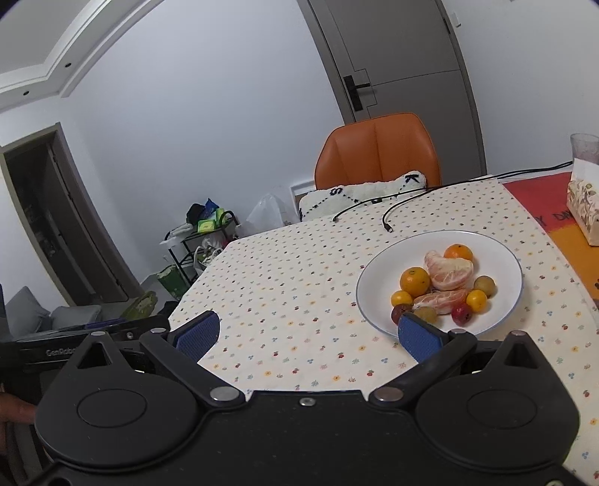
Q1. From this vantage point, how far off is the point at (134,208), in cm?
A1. 227.1 centimetres.

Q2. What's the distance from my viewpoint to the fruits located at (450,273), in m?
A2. 0.301 metres.

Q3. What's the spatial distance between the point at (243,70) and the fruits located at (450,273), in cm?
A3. 184.9 centimetres.

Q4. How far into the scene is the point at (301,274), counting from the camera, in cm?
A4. 49.1 centimetres.

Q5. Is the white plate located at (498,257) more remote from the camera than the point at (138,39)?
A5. No.

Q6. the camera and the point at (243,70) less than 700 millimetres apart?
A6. No.

